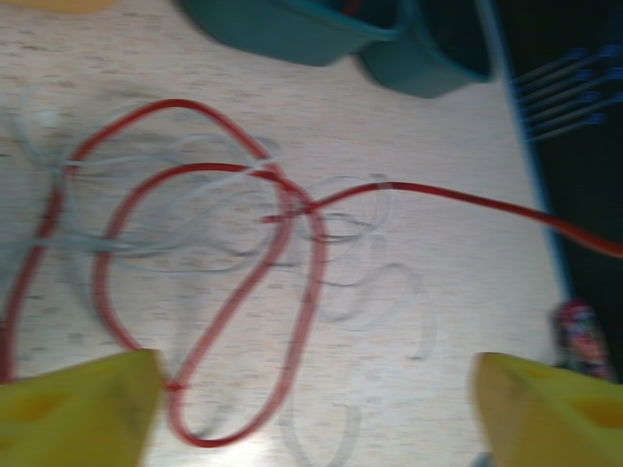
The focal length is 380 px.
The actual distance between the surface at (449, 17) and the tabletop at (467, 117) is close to 12.0 cm.
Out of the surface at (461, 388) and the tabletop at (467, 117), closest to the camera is the surface at (461, 388).
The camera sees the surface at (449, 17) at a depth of 40.4 cm.
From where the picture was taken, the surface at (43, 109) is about 16.2 cm away.
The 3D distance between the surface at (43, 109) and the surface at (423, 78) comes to 28.0 cm.
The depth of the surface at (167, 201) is 19.1 cm.
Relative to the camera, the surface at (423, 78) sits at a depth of 32.5 cm.
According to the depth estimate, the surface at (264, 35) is 22.0 cm from the camera.
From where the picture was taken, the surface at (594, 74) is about 59.0 cm away.
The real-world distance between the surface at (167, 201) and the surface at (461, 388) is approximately 29.3 cm.
